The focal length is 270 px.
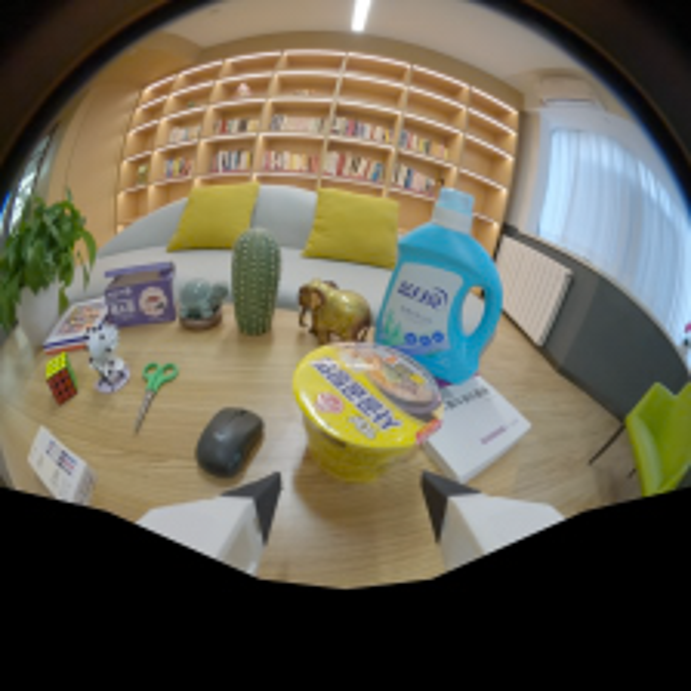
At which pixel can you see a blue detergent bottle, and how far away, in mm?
(439, 306), 353 mm

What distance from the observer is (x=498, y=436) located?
1.022ft

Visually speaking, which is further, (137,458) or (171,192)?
(171,192)

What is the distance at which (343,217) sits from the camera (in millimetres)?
1100

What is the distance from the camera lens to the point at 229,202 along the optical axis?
1050mm

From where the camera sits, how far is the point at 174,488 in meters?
0.204

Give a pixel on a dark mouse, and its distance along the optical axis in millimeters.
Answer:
(229, 442), 243 millimeters

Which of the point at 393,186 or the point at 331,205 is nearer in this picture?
the point at 331,205

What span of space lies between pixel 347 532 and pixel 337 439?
10.3 centimetres

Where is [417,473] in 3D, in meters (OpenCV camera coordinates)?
(0.082, 0.144, 0.276)

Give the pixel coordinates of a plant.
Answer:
[44, 254]

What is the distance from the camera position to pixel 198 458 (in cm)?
22.8

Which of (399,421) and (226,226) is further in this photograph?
(226,226)

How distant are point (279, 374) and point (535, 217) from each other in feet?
8.801

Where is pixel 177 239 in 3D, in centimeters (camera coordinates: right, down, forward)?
(-79.0, -51.0, 100.9)

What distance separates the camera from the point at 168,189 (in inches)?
78.58

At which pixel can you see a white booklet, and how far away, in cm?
(479,427), 32.4 cm

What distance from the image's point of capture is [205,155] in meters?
1.712

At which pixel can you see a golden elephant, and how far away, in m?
[334,310], 0.422 m

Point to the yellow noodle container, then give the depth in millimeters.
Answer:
(368, 408), 224 millimeters

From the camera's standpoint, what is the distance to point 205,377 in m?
0.350

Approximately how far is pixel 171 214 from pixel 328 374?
4.639 ft

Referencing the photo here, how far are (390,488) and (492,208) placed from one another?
282.4 cm
